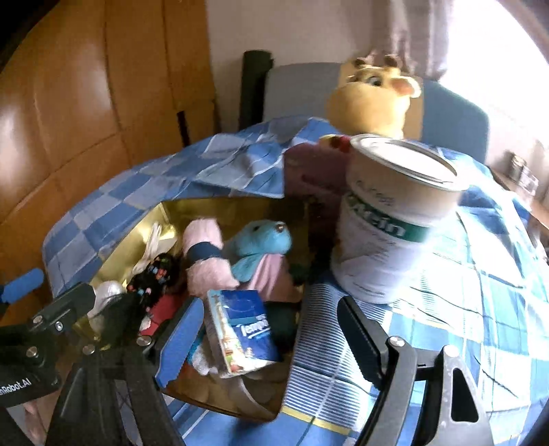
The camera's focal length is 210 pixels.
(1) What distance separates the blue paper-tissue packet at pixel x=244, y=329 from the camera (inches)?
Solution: 6.2 in from the camera.
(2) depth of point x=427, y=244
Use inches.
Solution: The depth is 6.2 in.
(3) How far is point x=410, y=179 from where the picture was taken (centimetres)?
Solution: That's 12.8 cm.
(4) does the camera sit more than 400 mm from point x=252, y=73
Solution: yes
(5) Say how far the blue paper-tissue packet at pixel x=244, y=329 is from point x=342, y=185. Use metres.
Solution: 0.201 m or so.
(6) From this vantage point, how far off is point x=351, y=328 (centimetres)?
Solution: It's about 8.8 cm away.
